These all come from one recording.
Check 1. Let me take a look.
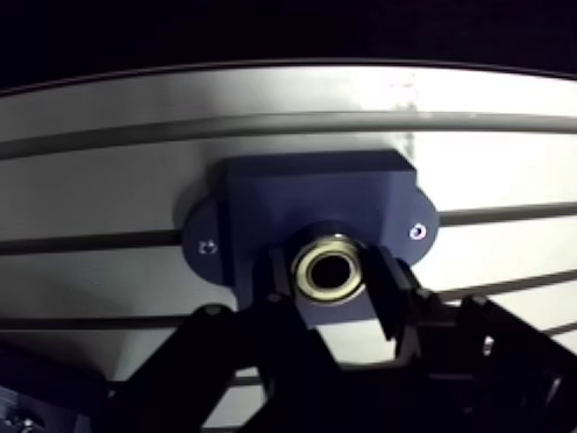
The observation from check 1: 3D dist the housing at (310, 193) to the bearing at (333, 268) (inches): 1.3
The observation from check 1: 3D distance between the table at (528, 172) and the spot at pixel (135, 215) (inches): 7.7
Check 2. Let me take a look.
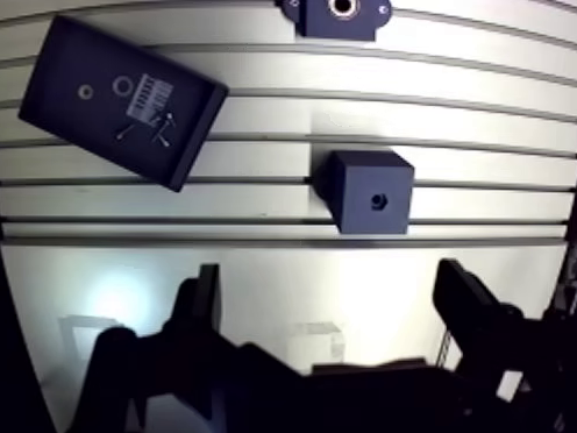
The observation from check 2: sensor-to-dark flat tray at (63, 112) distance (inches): 17.7
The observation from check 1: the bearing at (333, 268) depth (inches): 7.2
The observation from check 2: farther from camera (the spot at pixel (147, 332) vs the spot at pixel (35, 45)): spot at pixel (147, 332)
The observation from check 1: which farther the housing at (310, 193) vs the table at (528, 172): table
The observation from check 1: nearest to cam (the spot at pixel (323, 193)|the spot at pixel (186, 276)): spot at pixel (323, 193)
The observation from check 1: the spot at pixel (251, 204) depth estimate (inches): 6.7
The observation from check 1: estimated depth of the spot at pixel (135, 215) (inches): 7.5
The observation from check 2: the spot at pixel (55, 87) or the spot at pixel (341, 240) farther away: spot at pixel (341, 240)
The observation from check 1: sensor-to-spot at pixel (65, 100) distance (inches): 6.4
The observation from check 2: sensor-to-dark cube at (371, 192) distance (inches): 17.8
